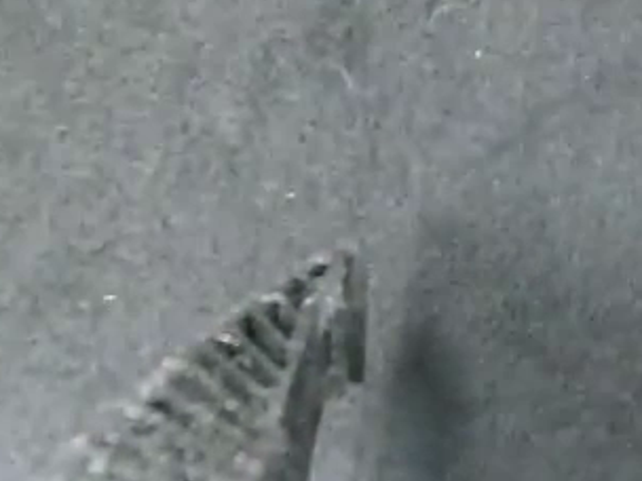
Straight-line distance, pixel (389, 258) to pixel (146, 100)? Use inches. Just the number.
1.7

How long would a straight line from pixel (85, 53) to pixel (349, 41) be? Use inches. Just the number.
1.5

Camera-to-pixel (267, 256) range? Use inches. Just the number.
5.5

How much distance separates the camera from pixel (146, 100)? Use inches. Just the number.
5.6

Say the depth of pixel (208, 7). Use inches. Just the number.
5.5

